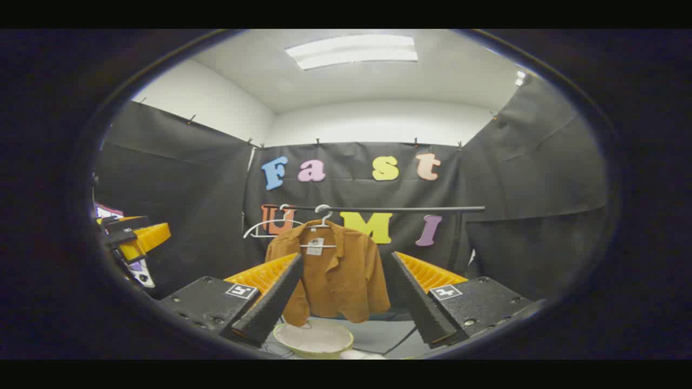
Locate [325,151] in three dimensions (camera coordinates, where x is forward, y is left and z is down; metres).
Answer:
(1.256, 0.168, -0.522)

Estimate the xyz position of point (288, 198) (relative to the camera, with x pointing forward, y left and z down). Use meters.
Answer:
(1.257, 0.464, -0.086)

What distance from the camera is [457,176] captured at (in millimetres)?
997

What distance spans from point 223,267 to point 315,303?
88.9cm

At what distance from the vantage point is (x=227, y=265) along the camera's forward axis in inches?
36.56

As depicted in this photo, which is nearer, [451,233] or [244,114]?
[451,233]

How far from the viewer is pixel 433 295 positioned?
0.221ft

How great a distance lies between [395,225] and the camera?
1123mm

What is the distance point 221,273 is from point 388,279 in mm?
1335

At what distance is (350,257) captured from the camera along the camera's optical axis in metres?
0.60

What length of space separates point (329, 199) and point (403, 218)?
0.56m

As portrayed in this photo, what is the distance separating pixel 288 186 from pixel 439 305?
1.33 meters

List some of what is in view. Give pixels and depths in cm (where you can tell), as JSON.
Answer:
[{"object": "white hanger", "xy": [323, 216]}, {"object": "round pale laundry hamper", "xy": [313, 339]}, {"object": "brown jacket", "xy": [335, 273], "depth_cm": 59.4}, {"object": "black rail", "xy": [376, 209]}]

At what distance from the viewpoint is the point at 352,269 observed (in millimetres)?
587

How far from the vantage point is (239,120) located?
52.51 inches

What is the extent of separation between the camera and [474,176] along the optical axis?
827mm
